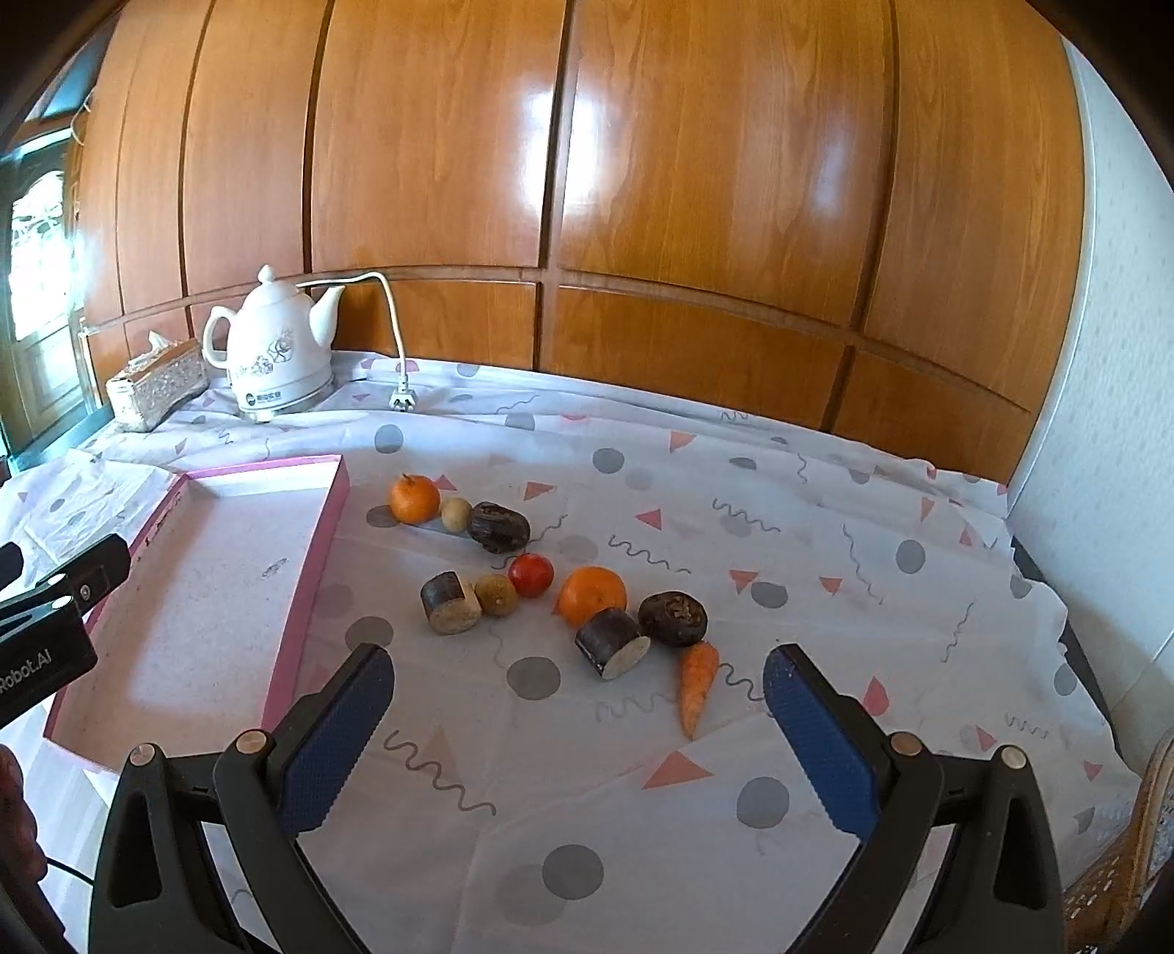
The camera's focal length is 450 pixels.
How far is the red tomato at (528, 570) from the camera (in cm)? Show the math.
Actual span ≈ 2.9 cm
Opposite edges: (518, 555), (544, 592)
Span in the image = sqrt((544 - 518)^2 + (592 - 555)^2) = 45 px
Distance = focal length * actual span / span in the image = 450 * 2.9 / 45 = 29.0 cm
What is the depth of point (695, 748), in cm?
21.0
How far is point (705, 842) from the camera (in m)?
0.166
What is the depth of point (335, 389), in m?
0.549
